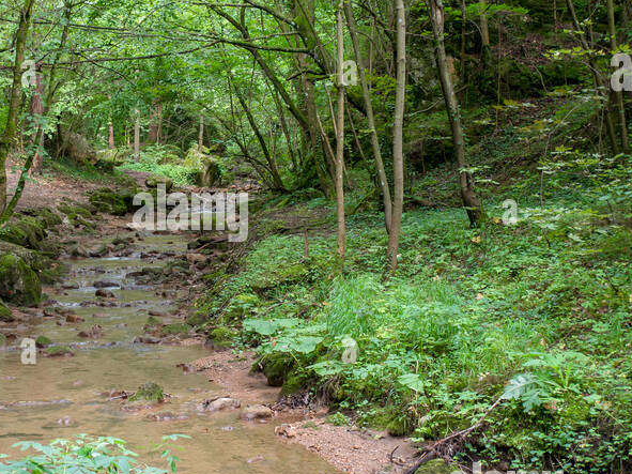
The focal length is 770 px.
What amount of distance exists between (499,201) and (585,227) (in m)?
2.74

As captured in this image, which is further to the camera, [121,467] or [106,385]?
[106,385]

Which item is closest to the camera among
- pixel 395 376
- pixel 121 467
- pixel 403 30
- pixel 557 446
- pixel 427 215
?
pixel 121 467

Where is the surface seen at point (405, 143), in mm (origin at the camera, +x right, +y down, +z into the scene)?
(1595, -1712, 14734)

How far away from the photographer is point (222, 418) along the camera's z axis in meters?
7.67

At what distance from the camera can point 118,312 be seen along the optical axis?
12689 millimetres

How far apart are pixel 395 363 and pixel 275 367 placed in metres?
1.78

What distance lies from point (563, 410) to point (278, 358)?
11.7 ft

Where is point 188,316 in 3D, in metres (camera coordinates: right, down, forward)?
(-2.10, 1.30, 12.36)

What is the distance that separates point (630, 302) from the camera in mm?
7387

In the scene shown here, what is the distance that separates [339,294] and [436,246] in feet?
6.95

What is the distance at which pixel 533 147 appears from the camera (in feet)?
42.8

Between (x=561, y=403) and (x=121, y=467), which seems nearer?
(x=121, y=467)

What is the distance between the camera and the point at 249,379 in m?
9.09

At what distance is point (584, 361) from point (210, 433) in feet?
10.8

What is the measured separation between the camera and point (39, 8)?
11.0 metres

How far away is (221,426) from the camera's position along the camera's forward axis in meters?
7.44

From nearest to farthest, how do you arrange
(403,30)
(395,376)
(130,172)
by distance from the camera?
(395,376) < (403,30) < (130,172)

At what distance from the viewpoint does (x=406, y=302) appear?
8543 mm

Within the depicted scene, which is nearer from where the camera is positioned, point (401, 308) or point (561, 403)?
point (561, 403)

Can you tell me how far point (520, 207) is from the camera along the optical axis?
437 inches

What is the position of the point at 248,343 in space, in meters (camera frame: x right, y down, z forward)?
(-0.91, 1.43, 10.13)

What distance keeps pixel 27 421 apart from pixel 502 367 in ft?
14.5
